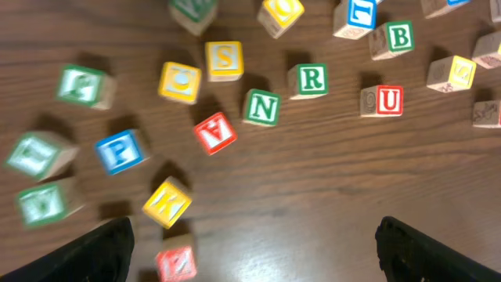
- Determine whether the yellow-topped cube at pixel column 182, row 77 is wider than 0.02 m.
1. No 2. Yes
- 2. Yes
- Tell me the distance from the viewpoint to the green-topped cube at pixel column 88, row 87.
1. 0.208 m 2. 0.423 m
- 1. 0.208 m
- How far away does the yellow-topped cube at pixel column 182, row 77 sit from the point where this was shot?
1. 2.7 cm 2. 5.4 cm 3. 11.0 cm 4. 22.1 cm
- 4. 22.1 cm
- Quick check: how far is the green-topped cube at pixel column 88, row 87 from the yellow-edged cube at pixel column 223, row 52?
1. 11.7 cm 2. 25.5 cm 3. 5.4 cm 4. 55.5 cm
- 1. 11.7 cm
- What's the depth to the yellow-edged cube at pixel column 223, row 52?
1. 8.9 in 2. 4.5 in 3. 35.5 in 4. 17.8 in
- 1. 8.9 in
